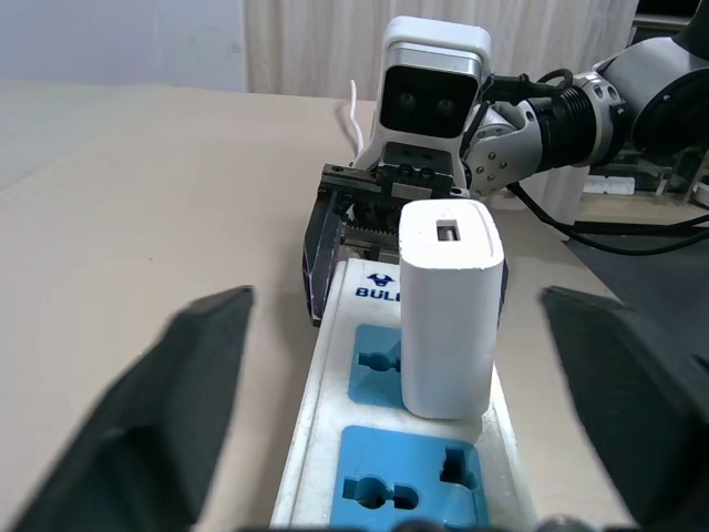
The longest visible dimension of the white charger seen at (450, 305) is 0.060m.
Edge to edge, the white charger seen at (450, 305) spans 0.024m.
